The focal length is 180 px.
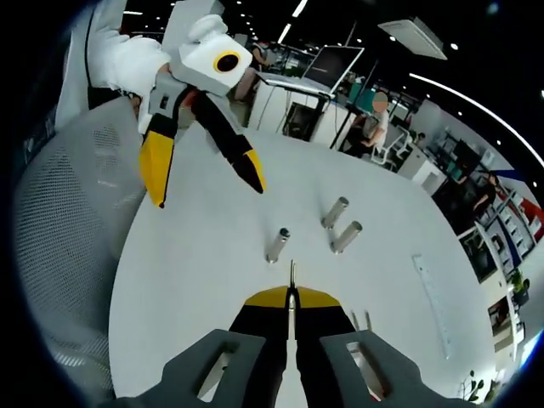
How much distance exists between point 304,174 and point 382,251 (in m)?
0.252

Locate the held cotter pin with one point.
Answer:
(291, 275)

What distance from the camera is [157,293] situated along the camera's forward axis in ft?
0.514

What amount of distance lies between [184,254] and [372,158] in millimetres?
2377

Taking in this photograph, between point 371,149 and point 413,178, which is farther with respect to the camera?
point 413,178

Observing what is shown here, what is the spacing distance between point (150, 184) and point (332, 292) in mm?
253

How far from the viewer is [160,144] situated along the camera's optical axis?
97mm

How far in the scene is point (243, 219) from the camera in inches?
10.96

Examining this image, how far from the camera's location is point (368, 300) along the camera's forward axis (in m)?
0.240

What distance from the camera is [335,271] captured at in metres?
0.263

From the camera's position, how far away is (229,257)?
22.6 centimetres

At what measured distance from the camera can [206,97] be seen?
156mm

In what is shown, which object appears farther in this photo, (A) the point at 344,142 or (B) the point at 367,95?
(A) the point at 344,142

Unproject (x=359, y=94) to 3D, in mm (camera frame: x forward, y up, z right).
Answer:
(1416, 1124, 760)

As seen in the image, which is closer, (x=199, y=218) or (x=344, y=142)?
(x=199, y=218)

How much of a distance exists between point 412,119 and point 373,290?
5871 millimetres

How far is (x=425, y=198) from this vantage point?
712mm

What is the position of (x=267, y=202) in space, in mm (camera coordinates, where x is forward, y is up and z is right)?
(321, 10, -26)
